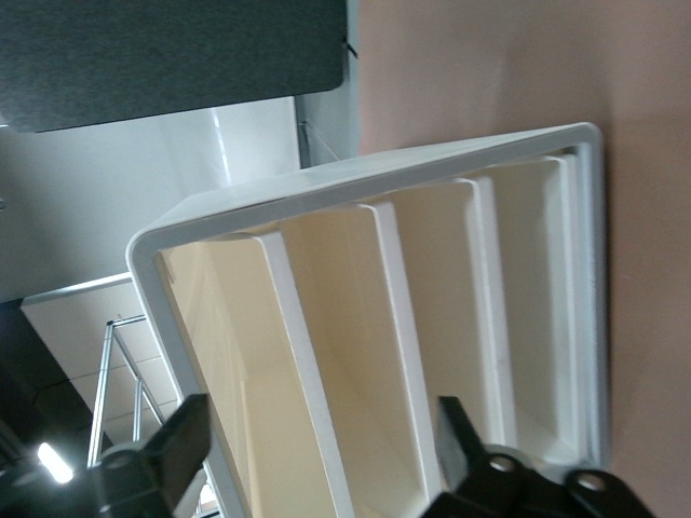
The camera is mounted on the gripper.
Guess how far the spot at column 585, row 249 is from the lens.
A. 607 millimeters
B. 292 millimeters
B
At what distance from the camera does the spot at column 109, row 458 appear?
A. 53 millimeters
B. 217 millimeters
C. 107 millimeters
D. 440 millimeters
C
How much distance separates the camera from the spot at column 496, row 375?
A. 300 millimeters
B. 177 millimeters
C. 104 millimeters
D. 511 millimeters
A
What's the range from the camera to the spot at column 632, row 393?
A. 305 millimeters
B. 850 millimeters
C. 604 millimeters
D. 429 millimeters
A
